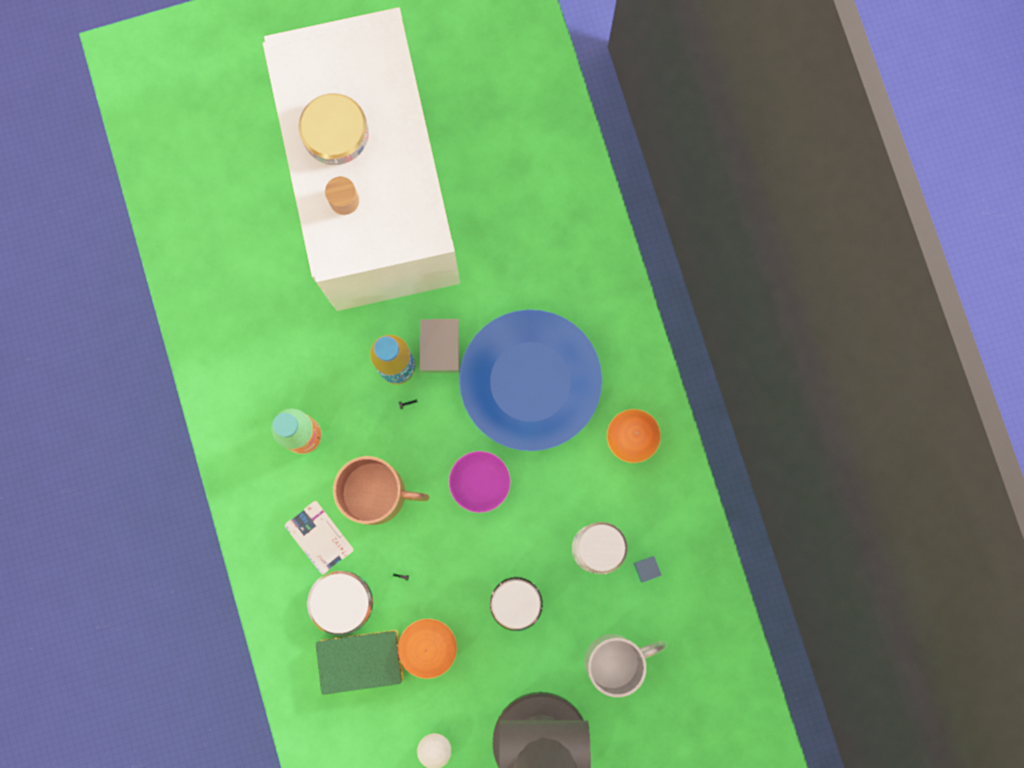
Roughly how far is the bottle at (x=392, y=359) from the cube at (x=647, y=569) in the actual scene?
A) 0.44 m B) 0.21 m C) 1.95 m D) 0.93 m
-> A) 0.44 m
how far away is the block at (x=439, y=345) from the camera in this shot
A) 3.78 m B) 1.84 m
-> B) 1.84 m
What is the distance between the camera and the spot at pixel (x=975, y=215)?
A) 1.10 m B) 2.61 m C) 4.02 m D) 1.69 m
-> B) 2.61 m
